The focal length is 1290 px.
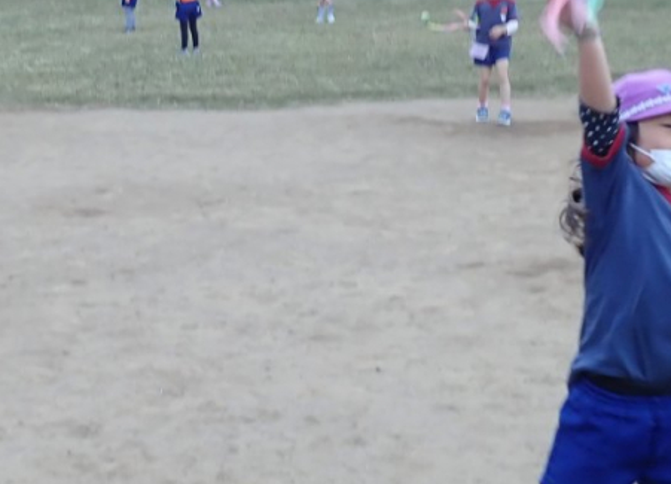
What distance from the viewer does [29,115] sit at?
13.8 m

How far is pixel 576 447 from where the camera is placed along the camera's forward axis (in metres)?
3.61

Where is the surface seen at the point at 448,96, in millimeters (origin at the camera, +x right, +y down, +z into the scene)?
(1305, -1698, 15063)

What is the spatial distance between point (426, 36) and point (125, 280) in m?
14.5

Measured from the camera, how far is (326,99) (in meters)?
14.8

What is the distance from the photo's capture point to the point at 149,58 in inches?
737

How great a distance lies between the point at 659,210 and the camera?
3.57 m

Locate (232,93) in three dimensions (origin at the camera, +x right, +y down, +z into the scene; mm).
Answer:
(-1206, -1750, 15092)

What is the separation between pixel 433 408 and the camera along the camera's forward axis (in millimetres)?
5837

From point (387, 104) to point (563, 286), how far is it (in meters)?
7.08

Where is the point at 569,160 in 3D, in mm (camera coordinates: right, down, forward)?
(2010, -719, 11364)

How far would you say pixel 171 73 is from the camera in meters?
17.0

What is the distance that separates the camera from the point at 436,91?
15330 mm

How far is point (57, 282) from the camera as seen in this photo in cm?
771

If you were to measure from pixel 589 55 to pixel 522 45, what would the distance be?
16.5m
